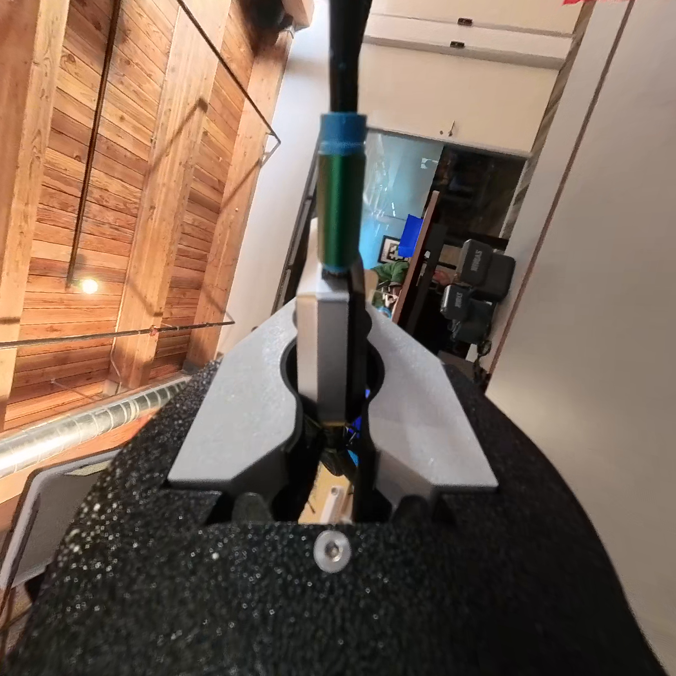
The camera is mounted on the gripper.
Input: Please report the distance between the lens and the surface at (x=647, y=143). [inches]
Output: That's 11.1 inches.
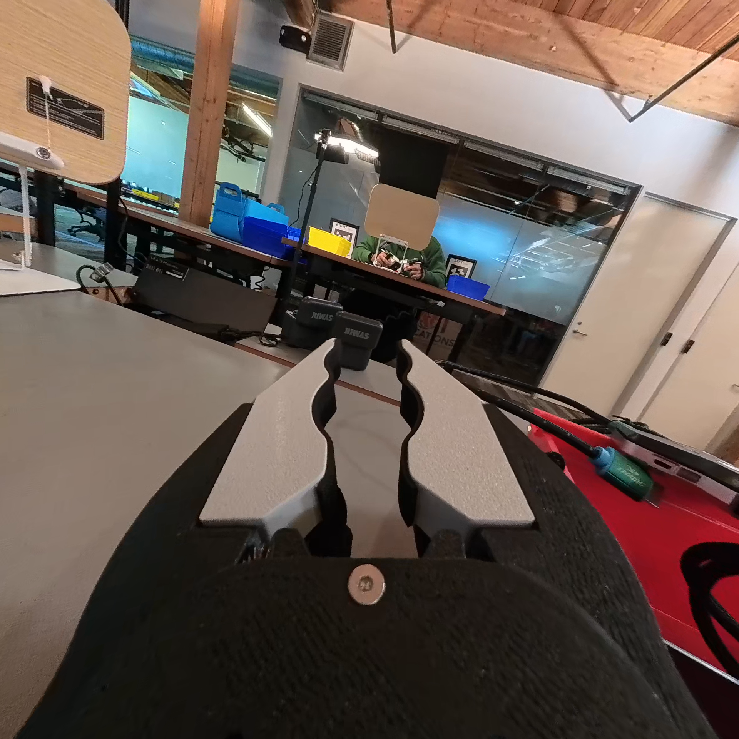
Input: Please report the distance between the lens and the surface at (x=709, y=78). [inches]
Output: That's 108.5 inches.
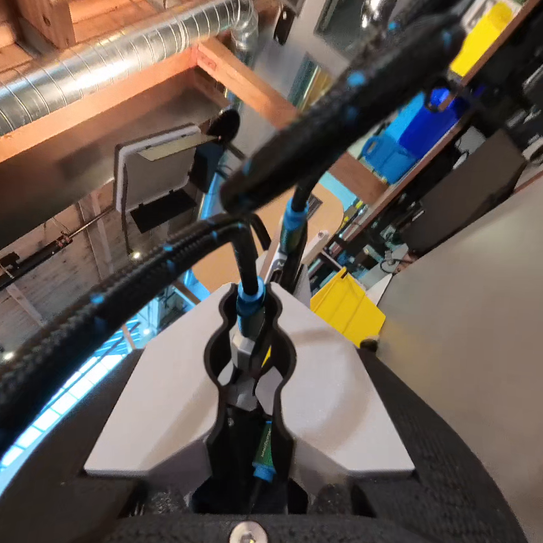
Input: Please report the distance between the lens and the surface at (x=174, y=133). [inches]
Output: That's 35.9 inches.
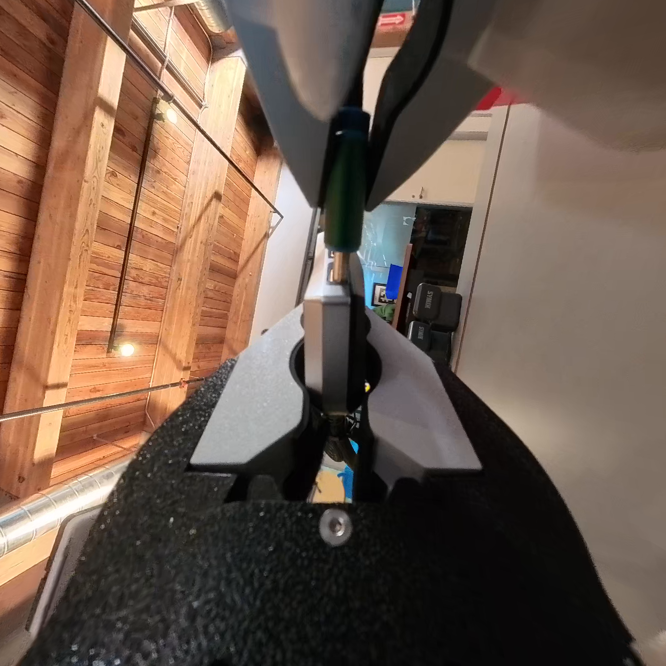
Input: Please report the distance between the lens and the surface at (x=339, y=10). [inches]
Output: That's 1.7 inches.
